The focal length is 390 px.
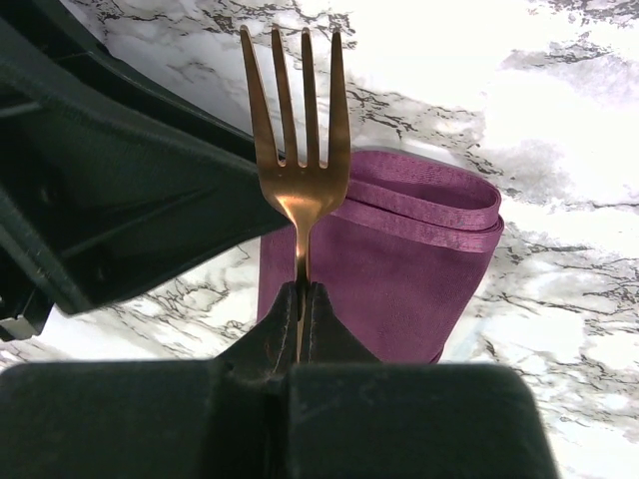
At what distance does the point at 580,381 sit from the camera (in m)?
0.178

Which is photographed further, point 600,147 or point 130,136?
point 600,147

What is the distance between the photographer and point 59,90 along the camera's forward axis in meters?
0.093

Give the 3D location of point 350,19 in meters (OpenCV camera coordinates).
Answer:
(0.009, -0.073, 0.128)

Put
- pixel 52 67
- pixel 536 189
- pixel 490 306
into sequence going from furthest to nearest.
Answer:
pixel 490 306 → pixel 536 189 → pixel 52 67

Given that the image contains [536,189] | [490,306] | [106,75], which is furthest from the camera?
[490,306]

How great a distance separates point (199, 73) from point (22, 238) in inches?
3.32

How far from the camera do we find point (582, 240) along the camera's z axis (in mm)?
146

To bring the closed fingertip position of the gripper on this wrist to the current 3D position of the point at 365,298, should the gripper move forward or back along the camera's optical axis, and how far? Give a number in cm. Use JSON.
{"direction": "forward", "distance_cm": 2.0}

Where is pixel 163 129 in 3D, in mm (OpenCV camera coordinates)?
(-46, -32, 113)

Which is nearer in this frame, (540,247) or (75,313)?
(75,313)

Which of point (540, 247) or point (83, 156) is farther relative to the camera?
point (540, 247)

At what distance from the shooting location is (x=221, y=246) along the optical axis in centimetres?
13.8

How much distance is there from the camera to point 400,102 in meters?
0.137

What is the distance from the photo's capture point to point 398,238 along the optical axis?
15.2 cm

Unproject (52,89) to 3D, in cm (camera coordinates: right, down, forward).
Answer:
(-6.4, -3.6, 9.2)

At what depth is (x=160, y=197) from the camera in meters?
0.124

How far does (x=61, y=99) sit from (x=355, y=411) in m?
0.102

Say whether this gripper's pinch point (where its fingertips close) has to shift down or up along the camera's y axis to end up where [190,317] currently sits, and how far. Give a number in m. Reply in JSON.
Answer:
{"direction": "down", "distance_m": 0.023}

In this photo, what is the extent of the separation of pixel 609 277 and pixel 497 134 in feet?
0.243

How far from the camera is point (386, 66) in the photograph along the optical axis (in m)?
0.133

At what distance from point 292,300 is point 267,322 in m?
0.021

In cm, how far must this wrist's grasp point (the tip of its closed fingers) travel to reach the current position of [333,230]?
2.8

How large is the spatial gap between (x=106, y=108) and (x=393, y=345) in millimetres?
142

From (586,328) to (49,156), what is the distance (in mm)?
205

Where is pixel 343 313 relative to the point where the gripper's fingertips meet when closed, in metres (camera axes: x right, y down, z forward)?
(0.016, 0.013, 0.026)

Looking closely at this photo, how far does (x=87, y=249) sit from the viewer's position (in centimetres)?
12.3
